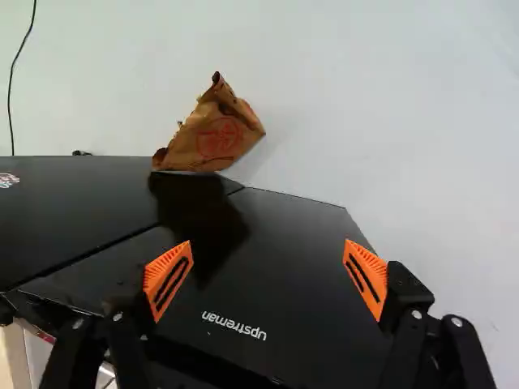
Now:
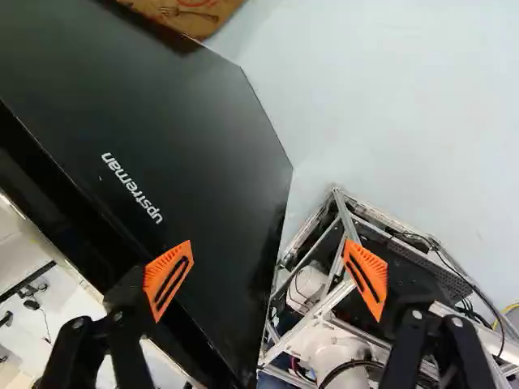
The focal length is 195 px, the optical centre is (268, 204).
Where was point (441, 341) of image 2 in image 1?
on the gripper
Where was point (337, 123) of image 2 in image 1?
hidden
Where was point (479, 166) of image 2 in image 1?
[476, 263]
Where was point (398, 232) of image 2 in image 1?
hidden
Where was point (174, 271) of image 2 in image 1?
on the gripper
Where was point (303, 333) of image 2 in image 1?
out of view
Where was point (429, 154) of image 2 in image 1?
[424, 253]
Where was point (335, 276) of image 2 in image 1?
out of view
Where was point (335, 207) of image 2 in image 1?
hidden
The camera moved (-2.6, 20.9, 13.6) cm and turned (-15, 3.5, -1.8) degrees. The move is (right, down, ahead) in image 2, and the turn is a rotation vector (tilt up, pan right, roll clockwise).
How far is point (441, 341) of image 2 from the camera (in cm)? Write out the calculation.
In image 1: it moves with the camera, so can't triangulate
Estimated depth ≈ 10.2 cm
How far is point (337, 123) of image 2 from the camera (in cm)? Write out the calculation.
In image 1: hidden, so can't triangulate
Estimated depth ≈ 79.0 cm
